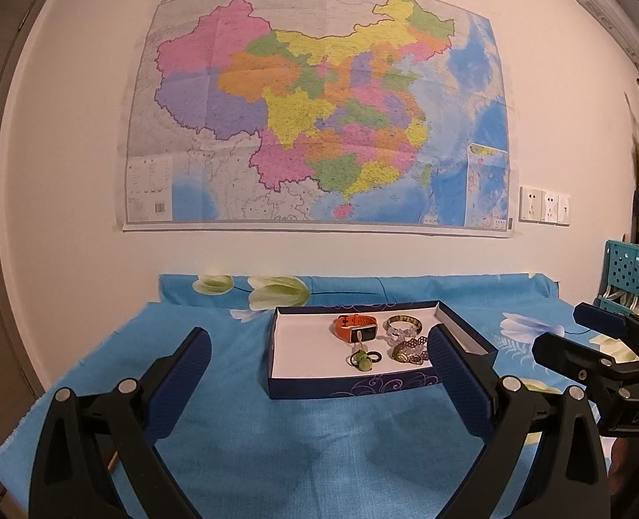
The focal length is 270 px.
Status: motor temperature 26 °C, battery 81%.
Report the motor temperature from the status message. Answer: The motor temperature is 26 °C.
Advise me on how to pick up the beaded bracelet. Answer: Grip it gently by one side of the loop and lift slowly, so the beads aren't crushed and the string isn't strained.
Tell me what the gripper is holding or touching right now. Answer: The gripper's jaws are open and it isn't holding anything.
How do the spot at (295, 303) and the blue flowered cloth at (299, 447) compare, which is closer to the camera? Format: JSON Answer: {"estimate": "blue flowered cloth at (299, 447)"}
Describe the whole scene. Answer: A shallow box with a white inside sits on a blue flowered cloth, holding an orange-banded watch, bracelets and a green pendant. A colourful map hangs on the pale wall behind it, with wall sockets to its right. Black gripper jaws reach in from the bottom, and another dark robot arm is at the right.
